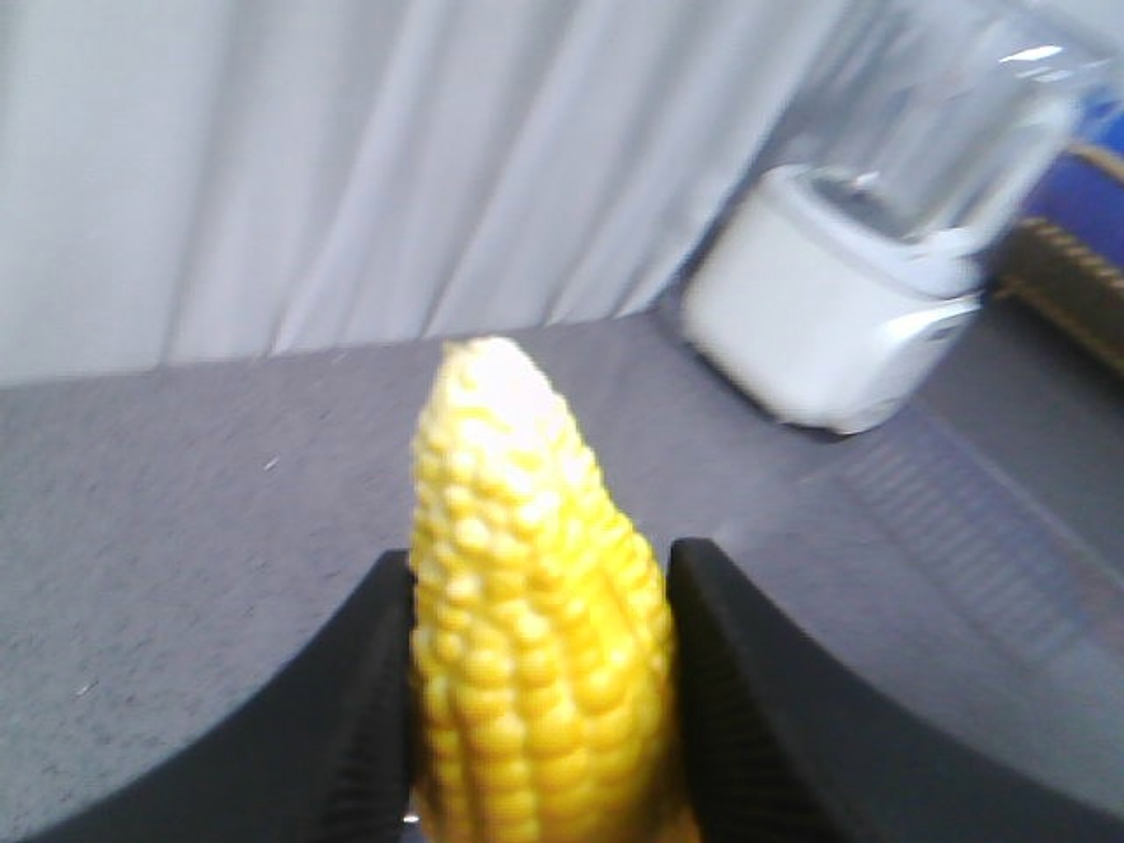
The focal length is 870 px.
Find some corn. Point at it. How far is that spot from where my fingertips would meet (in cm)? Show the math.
Where the fingertips would meet: pixel (543, 601), depth ≈ 12.0 cm
Corn: pixel (545, 633), depth ≈ 9.5 cm
Forward = object depth − fingertip depth = 9.5 − 12.0 = -2.5 cm
Right of the fingertips ≈ 0.0 cm
Down from the fingertips ≈ -0.3 cm
Straight-line distance = √(forward² + right² + down²) = √((-2.5)² + 0.0² + (-0.3)²) = 2.5 cm
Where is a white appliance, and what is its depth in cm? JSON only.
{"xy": [836, 285], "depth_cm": 72.8}
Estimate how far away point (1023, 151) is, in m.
0.727
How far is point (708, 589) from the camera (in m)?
0.100
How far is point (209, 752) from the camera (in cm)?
7.2
